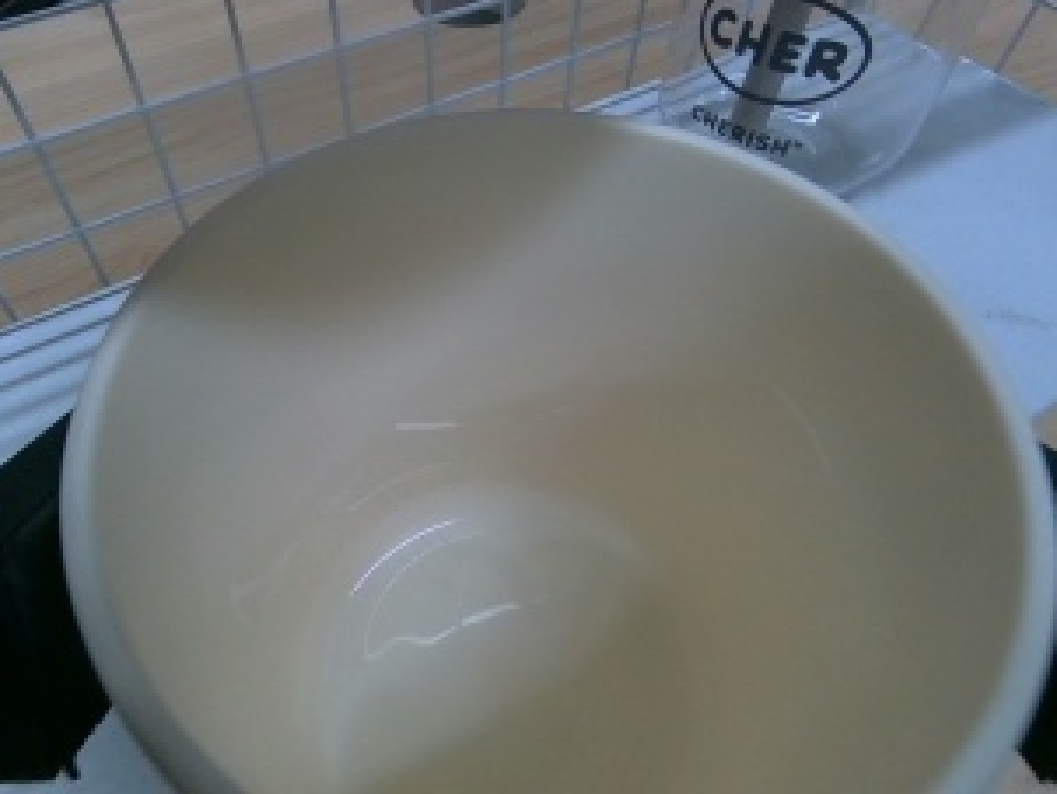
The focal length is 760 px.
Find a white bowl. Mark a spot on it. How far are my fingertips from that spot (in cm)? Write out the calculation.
Where the fingertips would meet: pixel (502, 425), depth: about 11.4 cm
White bowl: pixel (558, 498), depth: about 12.3 cm
Ahead = object depth - fingertip depth = 12.3 - 11.4 = 0.9 cm
Right of the fingertips: about 1.0 cm
Down from the fingertips: about 1.2 cm
Straight-line distance = sqrt(ahead^2 + right^2 + down^2) = sqrt(0.9^2 + 1.0^2 + 1.2^2) = 1.8 cm
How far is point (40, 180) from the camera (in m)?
0.257
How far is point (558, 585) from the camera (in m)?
0.116
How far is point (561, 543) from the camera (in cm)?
12.0
